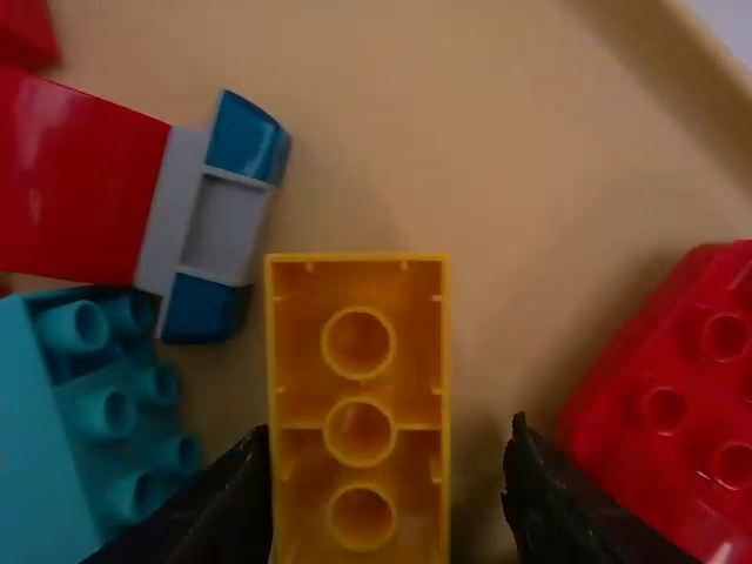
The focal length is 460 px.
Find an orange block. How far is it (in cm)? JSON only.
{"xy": [301, 405], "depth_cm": 8.5}
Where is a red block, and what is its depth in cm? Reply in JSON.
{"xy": [658, 413], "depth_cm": 8.4}
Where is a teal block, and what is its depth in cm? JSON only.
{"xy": [106, 413], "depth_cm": 7.7}
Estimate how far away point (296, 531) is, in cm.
8.6
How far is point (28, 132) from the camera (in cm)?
7.3
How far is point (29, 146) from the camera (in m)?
0.07
